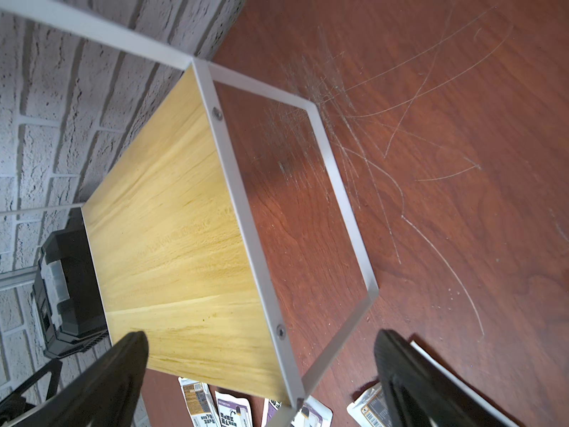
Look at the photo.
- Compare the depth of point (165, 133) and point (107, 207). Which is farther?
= point (107, 207)
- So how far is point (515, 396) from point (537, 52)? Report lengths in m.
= 0.247
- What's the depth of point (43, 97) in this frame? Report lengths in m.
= 0.282
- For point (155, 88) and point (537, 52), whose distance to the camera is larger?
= point (155, 88)
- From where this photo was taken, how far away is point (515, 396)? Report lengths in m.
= 0.218
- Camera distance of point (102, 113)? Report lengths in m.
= 0.337
